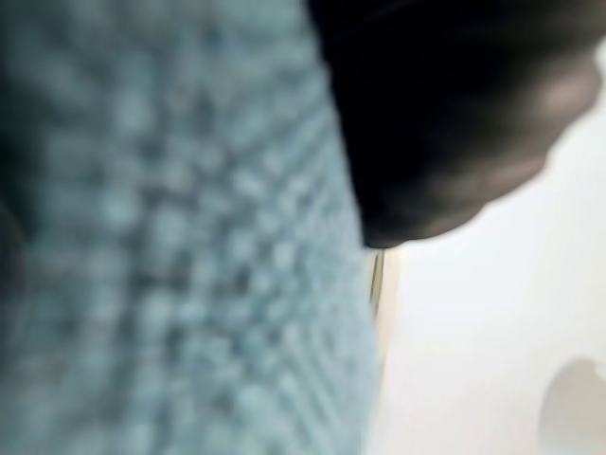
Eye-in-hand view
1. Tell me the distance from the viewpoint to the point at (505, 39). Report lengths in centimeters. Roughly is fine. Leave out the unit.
4
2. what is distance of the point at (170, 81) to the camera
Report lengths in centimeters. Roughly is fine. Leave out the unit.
5
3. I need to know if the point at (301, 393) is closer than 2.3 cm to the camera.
no
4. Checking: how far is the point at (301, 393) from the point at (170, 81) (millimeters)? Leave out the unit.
56
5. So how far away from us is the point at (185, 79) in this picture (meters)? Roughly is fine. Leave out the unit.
0.05
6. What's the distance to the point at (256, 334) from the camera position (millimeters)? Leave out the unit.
48
